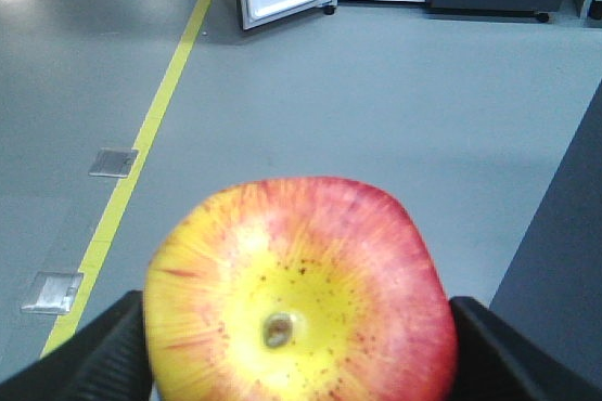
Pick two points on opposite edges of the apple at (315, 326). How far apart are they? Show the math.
Physical size: about 6.0 cm
Edge pixels: (145, 326), (453, 326)
Apparent size = 453 - 145 = 308 px
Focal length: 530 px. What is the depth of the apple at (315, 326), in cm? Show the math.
Depth = focal length * physical size / apparent size = 530 * 6.0 / 308 = 10.3 cm
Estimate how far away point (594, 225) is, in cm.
74.7
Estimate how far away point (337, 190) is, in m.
0.11
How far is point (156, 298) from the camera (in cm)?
10.6
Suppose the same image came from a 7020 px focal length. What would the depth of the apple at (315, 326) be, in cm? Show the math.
Depth = focal length * physical size / apparent size = 7020 * 6.0 / 308 = 136.8 cm
